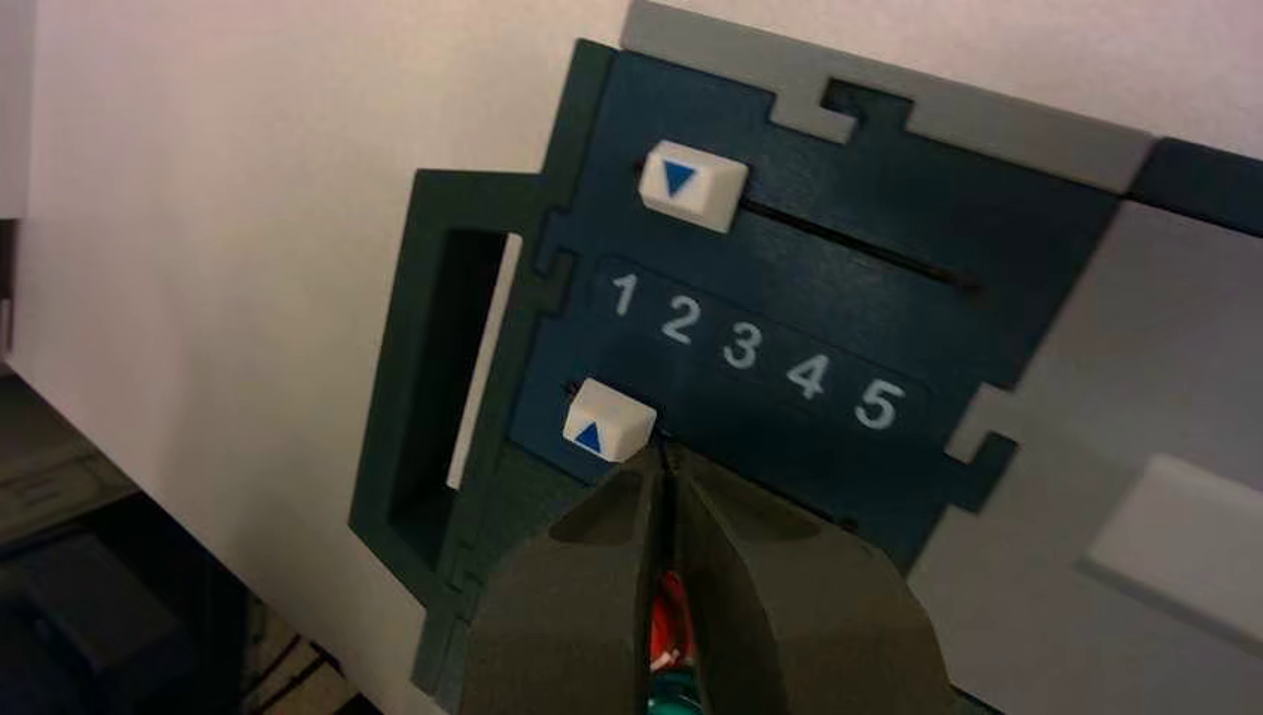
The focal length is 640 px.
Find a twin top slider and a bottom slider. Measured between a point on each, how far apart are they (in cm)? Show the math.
Twin top slider: at (691, 186), depth ≈ 11.9 cm
Bottom slider: at (612, 419), depth ≈ 14.0 cm
Offset in the image plane ≈ 4.8 cm
Depth offset = 14.0 − 11.9 = 2.1 cm
Straight-line distance = √(offset in the image plane² + depth offset²) = √(4.8² + 2.1²) = 5.2 cm
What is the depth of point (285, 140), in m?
0.299
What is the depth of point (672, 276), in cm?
14.0
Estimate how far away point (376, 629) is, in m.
0.336
